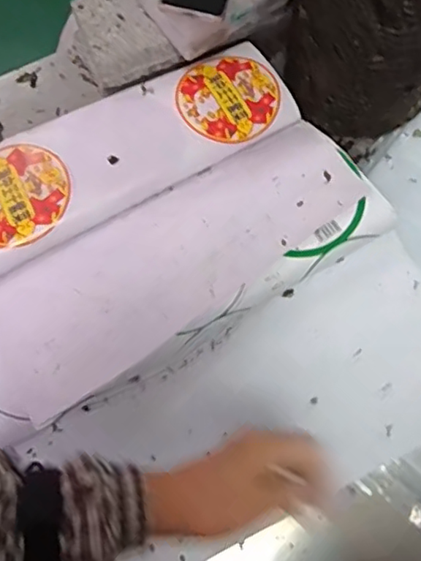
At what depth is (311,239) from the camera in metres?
0.676

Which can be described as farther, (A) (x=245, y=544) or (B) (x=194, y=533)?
(A) (x=245, y=544)

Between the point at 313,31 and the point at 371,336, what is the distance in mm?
361

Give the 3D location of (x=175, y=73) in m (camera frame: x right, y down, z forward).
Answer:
(-0.046, -0.279, 0.748)

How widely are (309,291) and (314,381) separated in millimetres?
102

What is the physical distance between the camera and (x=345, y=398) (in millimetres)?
681

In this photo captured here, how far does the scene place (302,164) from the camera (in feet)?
2.319

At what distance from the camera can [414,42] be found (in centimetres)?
56.5

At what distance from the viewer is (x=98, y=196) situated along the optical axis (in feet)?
2.324

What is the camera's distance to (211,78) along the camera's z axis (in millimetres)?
737

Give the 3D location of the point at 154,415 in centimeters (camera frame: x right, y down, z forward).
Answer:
(-6.1, 14.5, 68.4)

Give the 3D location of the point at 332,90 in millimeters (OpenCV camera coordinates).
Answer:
(150, -235, 683)

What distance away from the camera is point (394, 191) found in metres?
0.741

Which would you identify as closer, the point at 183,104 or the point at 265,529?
the point at 265,529

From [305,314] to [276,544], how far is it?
0.240 meters

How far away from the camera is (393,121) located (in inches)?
29.16

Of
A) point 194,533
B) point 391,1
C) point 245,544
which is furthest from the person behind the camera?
point 245,544

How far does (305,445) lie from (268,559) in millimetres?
284

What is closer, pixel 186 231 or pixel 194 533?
pixel 194 533

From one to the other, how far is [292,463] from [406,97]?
476 mm

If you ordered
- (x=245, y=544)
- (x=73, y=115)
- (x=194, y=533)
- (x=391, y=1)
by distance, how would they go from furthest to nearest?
(x=73, y=115) > (x=245, y=544) > (x=391, y=1) > (x=194, y=533)

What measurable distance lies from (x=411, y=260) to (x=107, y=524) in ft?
1.618

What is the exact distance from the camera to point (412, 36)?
549mm
